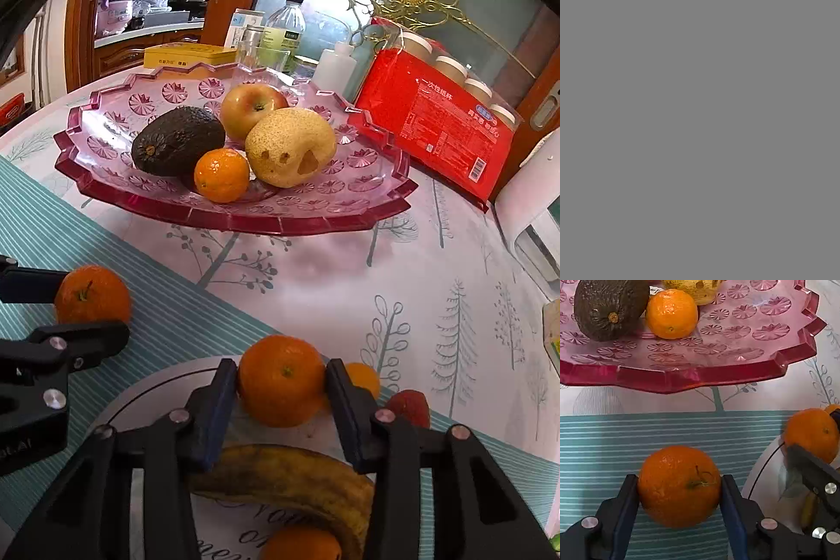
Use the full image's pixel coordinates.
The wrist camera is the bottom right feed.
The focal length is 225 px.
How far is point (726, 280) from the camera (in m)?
0.198
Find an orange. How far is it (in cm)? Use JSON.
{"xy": [679, 486], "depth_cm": 10.0}
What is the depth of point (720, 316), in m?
0.186
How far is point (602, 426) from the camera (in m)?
0.144
